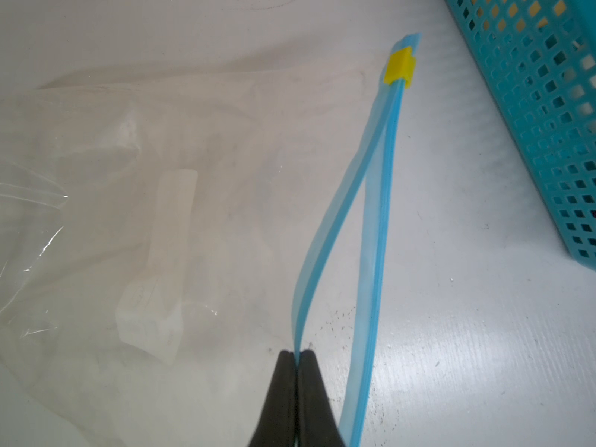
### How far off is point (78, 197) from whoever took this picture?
24 cm

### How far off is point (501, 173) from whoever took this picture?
22 cm

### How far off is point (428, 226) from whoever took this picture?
22 cm

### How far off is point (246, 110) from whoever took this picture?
23 cm

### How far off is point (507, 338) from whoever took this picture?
21 cm

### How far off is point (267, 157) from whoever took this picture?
23 cm

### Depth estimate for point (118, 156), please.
24 cm

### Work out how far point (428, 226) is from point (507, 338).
11 cm

